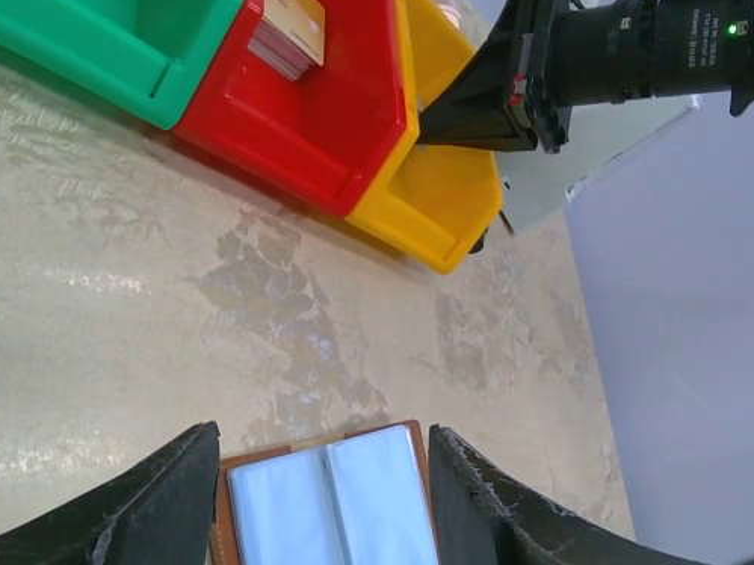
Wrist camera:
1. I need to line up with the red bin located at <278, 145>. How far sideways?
0.030 m left
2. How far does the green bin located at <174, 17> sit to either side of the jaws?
0.075 m left
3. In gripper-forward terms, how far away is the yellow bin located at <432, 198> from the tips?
Around 0.309 m
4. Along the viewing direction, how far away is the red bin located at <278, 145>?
Around 0.308 m
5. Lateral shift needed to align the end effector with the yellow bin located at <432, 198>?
0.072 m right
